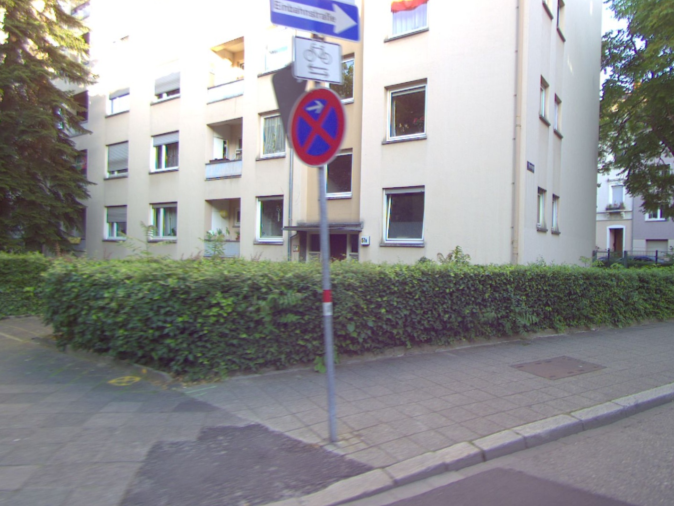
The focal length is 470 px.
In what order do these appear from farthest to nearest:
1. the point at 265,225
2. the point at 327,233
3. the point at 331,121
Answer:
the point at 265,225 → the point at 327,233 → the point at 331,121

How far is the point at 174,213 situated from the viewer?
1901 cm

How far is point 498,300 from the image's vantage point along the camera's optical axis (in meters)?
7.44

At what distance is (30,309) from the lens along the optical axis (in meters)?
9.22

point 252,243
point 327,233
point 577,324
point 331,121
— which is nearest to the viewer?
point 331,121

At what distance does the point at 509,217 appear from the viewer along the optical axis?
10.8 m

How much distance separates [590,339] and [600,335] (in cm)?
43

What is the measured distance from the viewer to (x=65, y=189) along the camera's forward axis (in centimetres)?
1976

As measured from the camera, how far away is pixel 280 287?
5434mm

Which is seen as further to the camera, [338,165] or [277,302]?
[338,165]

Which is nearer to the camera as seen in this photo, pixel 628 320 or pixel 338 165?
pixel 628 320

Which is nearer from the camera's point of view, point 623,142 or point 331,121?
point 331,121

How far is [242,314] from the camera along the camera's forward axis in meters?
5.27

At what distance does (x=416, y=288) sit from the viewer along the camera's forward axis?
6417mm

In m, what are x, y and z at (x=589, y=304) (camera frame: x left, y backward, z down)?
(-4.90, -8.77, 0.97)

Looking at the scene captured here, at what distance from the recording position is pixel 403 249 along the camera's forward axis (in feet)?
41.4

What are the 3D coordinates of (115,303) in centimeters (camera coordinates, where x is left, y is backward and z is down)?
(251, -545, 55)

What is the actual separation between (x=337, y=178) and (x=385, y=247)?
4559 millimetres

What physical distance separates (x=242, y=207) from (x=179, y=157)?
13.8 ft

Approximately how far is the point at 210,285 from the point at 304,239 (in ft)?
33.1

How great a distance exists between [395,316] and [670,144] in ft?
61.3

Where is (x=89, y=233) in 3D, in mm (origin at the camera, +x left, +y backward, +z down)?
(12048, -23391, -900)

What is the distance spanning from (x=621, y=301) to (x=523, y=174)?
3.45m
